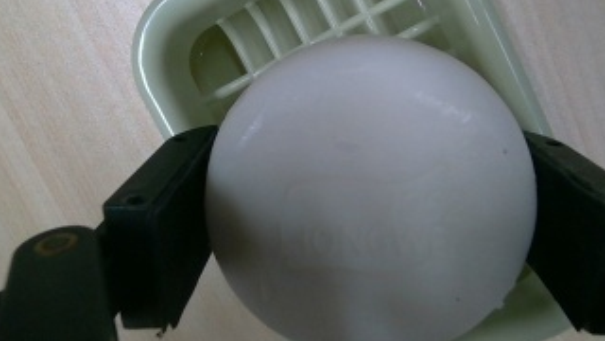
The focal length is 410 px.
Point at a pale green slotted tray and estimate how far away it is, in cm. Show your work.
Pixel: (203, 8)
Endpoints: (144, 15), (496, 13)
Apparent span = √((496 - 144)² + (15 - 13)²) = 352 px
True span ≈ 8.2 cm
Distance = focal length · true span / apparent span = 410 · 8.2 / 352 = 9.6 cm
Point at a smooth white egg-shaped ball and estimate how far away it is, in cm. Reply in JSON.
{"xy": [369, 186], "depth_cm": 6.9}
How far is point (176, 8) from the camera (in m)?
0.097
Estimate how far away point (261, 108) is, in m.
0.071
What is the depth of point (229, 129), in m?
0.074
